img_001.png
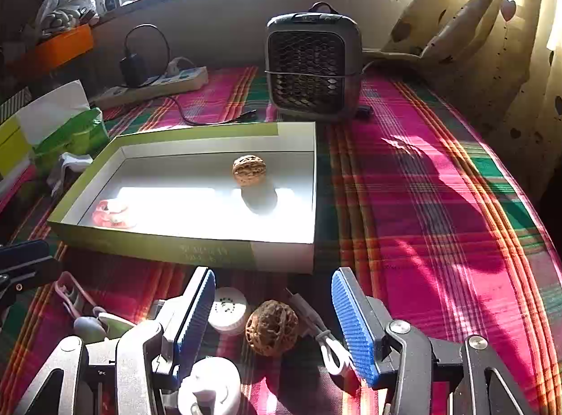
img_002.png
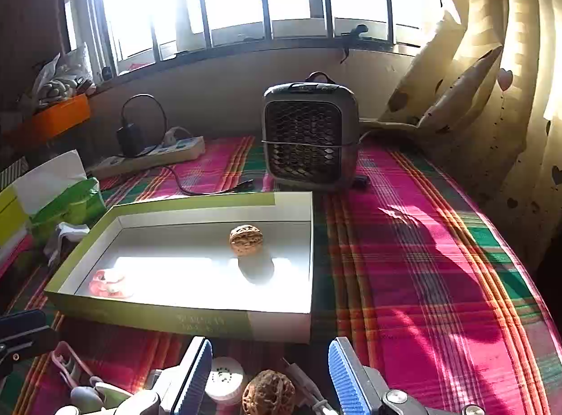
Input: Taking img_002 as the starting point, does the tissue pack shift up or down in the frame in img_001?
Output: up
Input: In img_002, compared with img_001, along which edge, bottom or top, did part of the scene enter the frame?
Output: top
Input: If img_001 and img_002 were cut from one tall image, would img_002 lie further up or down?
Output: up
